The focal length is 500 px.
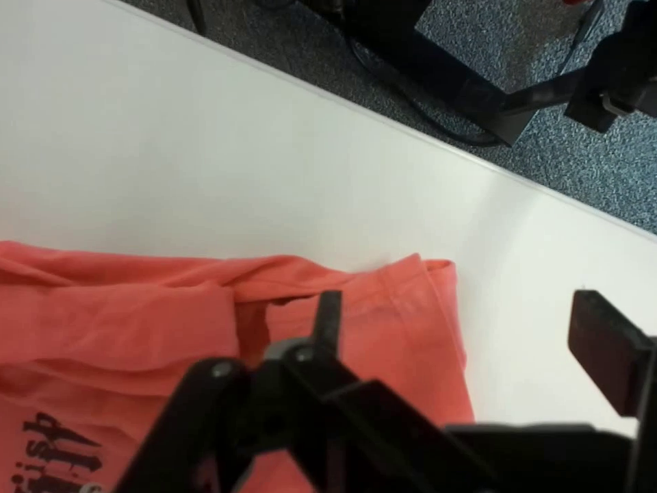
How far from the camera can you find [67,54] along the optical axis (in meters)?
0.229

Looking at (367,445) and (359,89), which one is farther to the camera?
(359,89)

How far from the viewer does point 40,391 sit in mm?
230

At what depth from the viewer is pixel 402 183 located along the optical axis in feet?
0.764

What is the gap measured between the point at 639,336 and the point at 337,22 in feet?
2.853

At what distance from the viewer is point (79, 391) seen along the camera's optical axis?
0.229m

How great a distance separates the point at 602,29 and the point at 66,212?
102.5 cm

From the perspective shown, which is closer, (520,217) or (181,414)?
(181,414)

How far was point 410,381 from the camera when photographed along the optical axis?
225 mm

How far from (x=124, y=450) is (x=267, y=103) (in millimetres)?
173

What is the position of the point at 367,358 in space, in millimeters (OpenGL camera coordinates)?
(18, -51, -226)

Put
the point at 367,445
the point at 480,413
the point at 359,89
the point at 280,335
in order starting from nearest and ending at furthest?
1. the point at 367,445
2. the point at 280,335
3. the point at 480,413
4. the point at 359,89

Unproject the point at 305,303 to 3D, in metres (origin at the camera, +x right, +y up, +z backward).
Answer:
(-0.010, -0.025, -0.221)

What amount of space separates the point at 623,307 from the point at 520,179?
0.275 feet

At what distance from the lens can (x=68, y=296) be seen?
213 millimetres

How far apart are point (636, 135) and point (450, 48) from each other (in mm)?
410

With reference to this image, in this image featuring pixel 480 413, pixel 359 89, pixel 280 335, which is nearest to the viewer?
pixel 280 335

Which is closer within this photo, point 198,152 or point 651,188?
point 198,152

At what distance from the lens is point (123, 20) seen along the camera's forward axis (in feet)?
0.739

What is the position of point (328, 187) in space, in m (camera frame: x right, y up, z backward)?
(0.000, 0.027, -0.235)

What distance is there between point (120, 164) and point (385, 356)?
0.149m

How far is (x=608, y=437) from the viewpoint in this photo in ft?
0.297

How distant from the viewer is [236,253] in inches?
9.47
